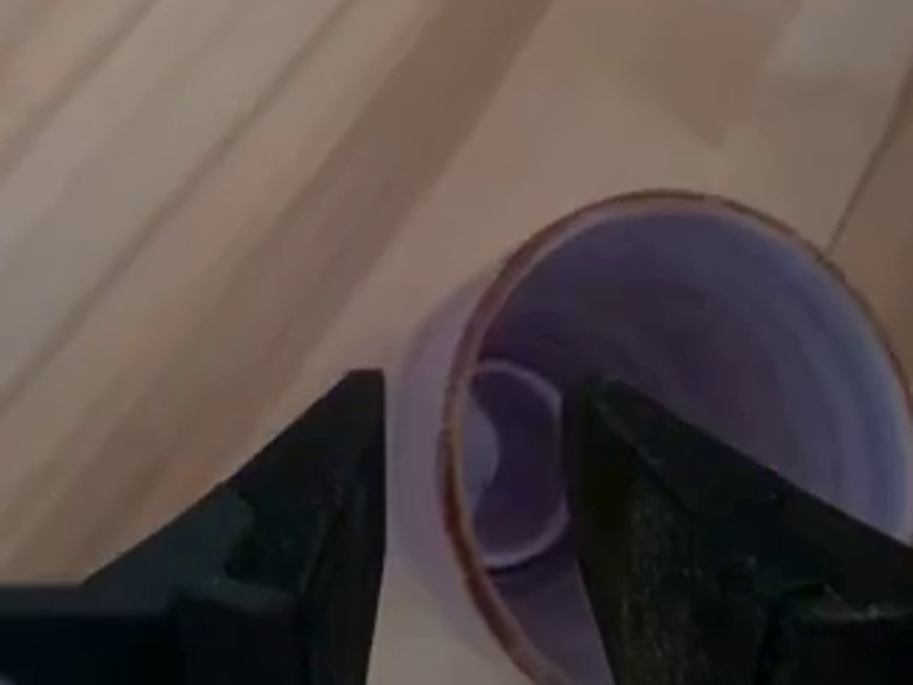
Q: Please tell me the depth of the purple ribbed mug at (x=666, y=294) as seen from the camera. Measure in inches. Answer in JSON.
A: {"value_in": 6.6}
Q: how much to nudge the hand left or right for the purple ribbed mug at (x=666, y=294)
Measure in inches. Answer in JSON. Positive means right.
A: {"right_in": 1.5}
